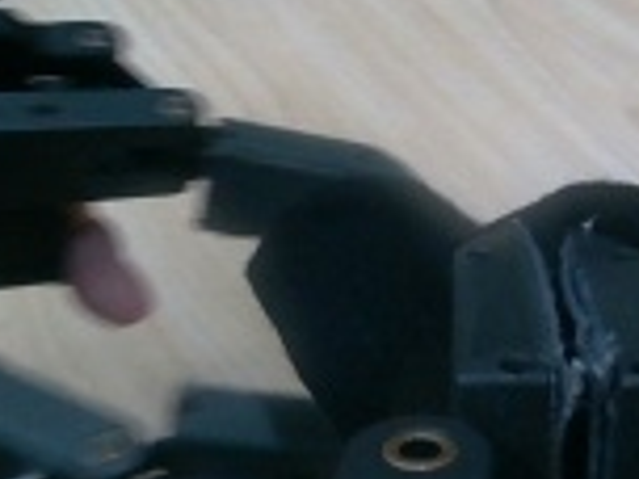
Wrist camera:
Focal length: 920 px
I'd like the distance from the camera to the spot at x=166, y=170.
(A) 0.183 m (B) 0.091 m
(A)
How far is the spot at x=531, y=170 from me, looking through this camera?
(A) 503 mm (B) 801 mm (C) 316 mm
(C)
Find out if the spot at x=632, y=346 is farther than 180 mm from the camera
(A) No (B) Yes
(A)
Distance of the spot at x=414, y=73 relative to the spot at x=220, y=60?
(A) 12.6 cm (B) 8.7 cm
(B)
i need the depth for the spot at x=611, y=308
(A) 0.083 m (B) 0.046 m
(A)
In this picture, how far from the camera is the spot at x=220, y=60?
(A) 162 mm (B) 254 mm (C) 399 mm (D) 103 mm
(C)
